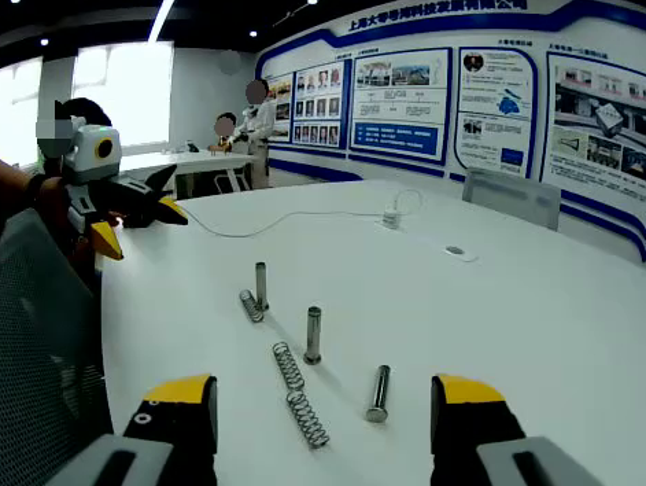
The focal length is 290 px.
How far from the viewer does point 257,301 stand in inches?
13.29

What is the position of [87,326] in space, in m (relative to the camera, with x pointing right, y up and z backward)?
(-0.303, -0.107, -0.268)

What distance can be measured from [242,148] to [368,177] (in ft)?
4.41

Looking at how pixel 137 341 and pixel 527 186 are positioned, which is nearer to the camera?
pixel 137 341

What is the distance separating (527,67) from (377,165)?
175.5 cm

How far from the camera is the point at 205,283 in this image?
0.38 meters

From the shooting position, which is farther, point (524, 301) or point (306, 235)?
point (306, 235)

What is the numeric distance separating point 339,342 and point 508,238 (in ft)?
2.01

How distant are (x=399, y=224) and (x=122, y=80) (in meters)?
4.64

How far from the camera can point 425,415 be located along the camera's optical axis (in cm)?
19.7

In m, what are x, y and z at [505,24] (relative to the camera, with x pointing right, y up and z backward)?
(1.397, 1.679, -1.391)

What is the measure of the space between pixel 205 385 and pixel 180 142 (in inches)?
189.19

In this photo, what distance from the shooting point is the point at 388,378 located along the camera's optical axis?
230mm

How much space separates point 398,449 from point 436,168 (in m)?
2.46

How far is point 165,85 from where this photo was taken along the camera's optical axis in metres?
3.54

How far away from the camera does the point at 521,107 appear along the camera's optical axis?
5.126ft

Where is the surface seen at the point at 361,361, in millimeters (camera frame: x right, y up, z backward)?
(37, -114, -260)

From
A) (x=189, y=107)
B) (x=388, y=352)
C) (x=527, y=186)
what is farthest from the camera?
(x=189, y=107)

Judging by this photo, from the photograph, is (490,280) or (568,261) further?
(568,261)

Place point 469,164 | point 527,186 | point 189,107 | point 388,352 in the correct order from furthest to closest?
point 189,107 → point 469,164 → point 527,186 → point 388,352

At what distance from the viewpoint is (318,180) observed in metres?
3.65

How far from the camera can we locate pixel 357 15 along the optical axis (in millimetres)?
2488

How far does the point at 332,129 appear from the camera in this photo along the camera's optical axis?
10.591ft
